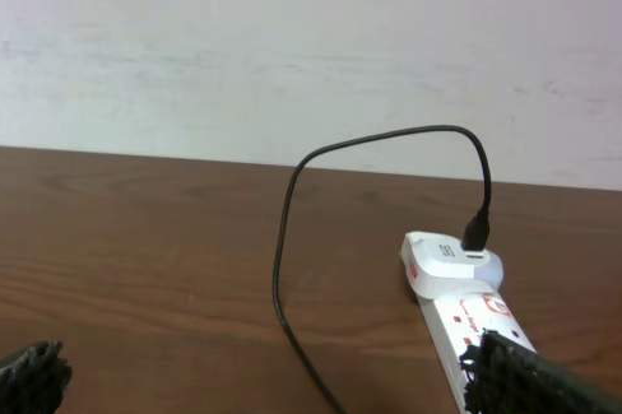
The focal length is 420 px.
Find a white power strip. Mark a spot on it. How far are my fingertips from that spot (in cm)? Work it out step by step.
Where the fingertips would meet: at (256, 379), depth ≈ 9.5 cm
White power strip: at (455, 275), depth ≈ 32.1 cm
Ahead = object depth - fingertip depth = 32.1 - 9.5 = 22.6 cm
Right of the fingertips ≈ 15.4 cm
Down from the fingertips ≈ 0.3 cm
Total distance = √(ahead² + right² + down²) = √(22.6² + 15.4² + 0.3²) = 27.3 cm
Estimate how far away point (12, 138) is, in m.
0.636
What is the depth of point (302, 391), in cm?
28.0
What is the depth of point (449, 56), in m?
0.530
